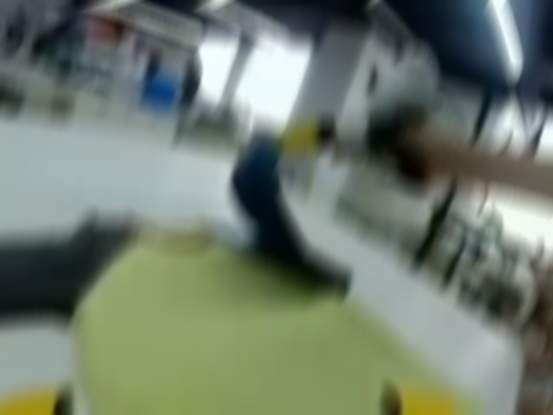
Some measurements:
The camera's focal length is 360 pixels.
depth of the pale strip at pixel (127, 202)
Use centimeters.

Roughly 50 centimetres.

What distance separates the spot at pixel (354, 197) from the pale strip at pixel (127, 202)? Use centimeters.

Close to 457 centimetres.

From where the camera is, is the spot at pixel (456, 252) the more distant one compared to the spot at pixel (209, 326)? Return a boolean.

true

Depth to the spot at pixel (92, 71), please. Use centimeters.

Depth: 483 centimetres.

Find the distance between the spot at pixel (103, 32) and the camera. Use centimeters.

Maybe 494 centimetres.

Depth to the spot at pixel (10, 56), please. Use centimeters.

It's 418 centimetres away.

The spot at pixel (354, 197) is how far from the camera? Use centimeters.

488 centimetres.

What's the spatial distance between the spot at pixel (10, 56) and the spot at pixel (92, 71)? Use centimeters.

Around 146 centimetres, point to point.

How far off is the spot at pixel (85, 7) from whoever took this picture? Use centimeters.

Looks like 470 centimetres.

